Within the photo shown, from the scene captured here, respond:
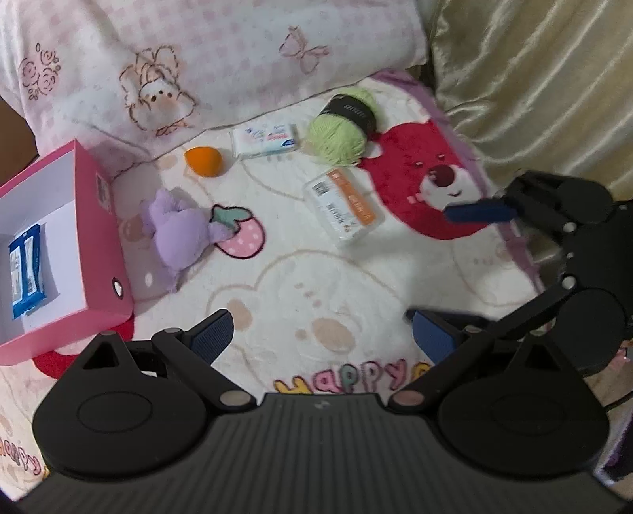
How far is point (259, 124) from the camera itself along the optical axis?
0.40 m

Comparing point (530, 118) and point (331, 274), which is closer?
point (331, 274)

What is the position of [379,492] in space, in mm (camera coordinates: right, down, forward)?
(11, 44, 39)

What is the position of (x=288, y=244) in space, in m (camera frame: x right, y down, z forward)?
(-0.037, -0.005, 0.356)

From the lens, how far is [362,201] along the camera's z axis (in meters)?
0.37

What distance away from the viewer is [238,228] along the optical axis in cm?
35.3

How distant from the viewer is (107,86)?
26.8cm

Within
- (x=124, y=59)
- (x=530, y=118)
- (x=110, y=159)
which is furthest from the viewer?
(x=530, y=118)

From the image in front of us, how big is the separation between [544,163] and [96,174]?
2.854 ft

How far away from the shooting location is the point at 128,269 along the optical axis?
321 millimetres

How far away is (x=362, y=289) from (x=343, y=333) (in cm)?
5.7

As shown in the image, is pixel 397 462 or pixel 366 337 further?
pixel 366 337

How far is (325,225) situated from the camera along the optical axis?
0.37m

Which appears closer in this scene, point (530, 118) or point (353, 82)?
point (353, 82)

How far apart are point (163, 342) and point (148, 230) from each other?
1.011 ft

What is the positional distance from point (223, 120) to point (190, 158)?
0.07 meters

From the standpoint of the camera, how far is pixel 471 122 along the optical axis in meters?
0.71

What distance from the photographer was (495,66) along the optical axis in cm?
57.9

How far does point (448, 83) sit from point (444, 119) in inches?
15.14

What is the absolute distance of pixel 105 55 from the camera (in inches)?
9.34

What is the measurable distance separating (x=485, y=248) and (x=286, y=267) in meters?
0.29

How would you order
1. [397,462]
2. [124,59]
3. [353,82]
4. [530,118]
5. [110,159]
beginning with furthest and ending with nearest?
[530,118] → [353,82] → [110,159] → [124,59] → [397,462]

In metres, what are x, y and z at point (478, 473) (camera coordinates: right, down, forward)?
(0.031, 0.044, 0.039)
